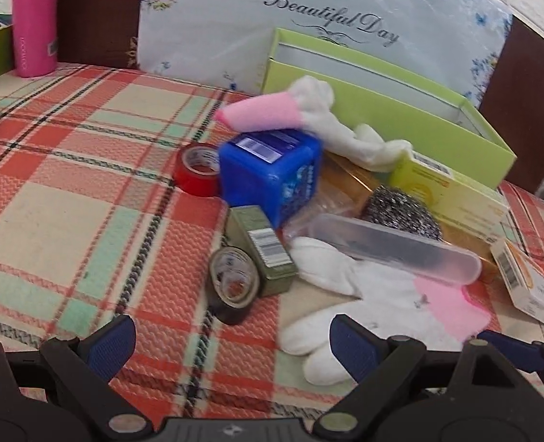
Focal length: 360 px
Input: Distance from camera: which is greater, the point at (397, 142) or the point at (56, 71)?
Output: The point at (56, 71)
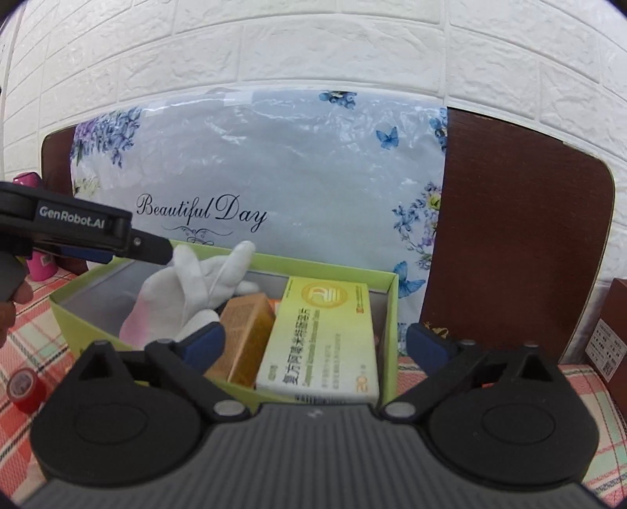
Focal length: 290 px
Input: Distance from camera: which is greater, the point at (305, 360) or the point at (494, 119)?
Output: The point at (494, 119)
